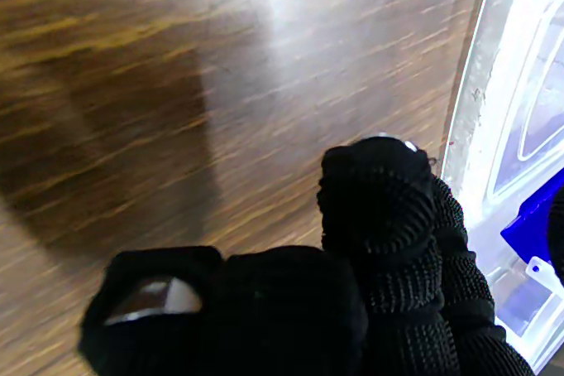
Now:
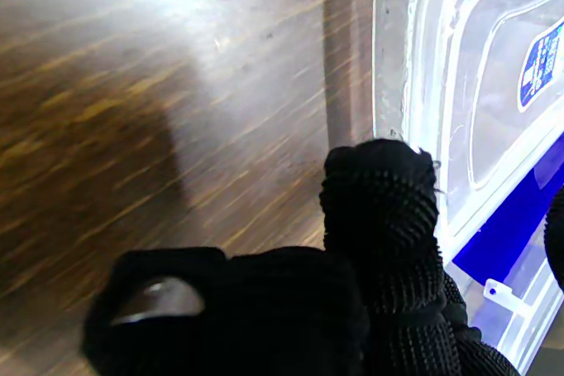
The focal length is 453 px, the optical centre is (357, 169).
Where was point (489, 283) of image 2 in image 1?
[534, 261]
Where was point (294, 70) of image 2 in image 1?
[419, 4]
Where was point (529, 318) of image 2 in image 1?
out of view
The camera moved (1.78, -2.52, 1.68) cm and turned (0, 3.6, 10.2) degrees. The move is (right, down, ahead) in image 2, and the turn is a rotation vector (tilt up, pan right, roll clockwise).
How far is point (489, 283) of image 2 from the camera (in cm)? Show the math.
In image 1: (534, 261)
Lens distortion: small
Corrected for the turn = (534, 261) rotated by (0, -3.6, -10.2) degrees = (515, 229)
Parallax in y = 229 - 283 = -54 px
Pixels from centre = 229 - 169 = 60 px
Depth = (focal length · move down - pixels from centre · move ahead) / parallax = (453 · (-2.52) - 60 · 1.68) / (-54) = (-1141.56 - 100.8) / (-54) = -1242.36 / (-54) = 23.0 cm
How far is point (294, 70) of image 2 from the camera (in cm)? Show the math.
In image 1: (419, 4)
Lens distortion: small
Corrected for the turn = (419, 4) rotated by (0, -3.6, -10.2) degrees = (360, -1)
Parallax in y = -1 - 70 = -71 px
Pixels from centre = -1 - 169 = -170 px
Depth = (focal length · move down - pixels from centre · move ahead) / parallax = (453 · (-2.52) - (-170) · 1.68) / (-71) = (-1141.56 - (-285.6)) / (-71) = -855.96 / (-71) = 12.1 cm
